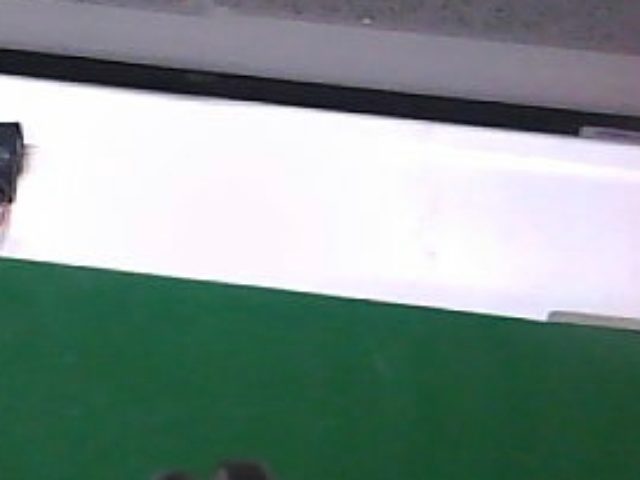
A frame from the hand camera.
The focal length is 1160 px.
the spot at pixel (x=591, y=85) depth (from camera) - 20.8 inches.
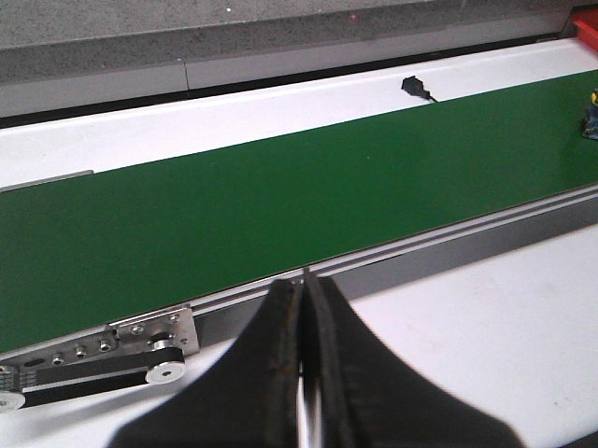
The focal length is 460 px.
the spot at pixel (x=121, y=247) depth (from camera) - 13.5 inches.
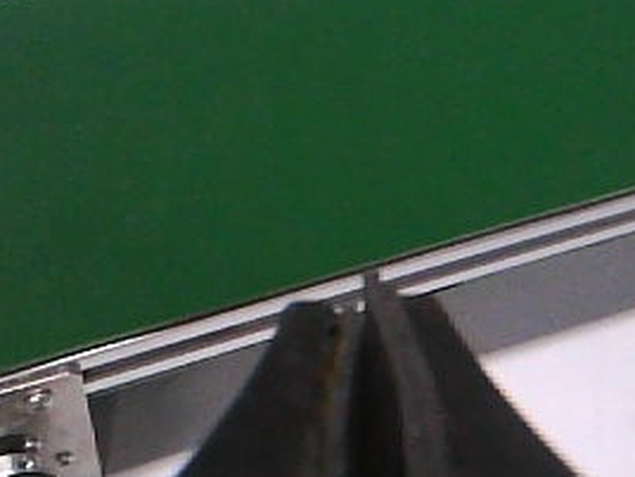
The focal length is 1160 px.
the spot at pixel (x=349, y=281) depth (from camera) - 13.5 inches.
